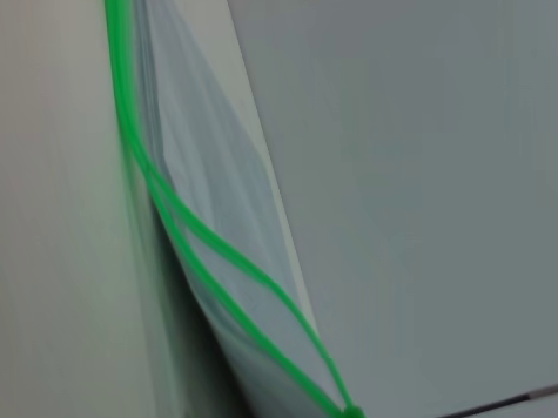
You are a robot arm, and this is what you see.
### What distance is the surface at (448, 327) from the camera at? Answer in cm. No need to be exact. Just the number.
45

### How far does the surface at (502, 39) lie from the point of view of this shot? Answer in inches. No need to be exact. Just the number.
21

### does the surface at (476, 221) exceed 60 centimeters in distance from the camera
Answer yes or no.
no

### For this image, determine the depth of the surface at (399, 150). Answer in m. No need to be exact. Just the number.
0.50

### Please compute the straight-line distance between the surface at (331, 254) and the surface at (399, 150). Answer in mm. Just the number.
88

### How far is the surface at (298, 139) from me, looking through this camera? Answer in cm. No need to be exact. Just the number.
51

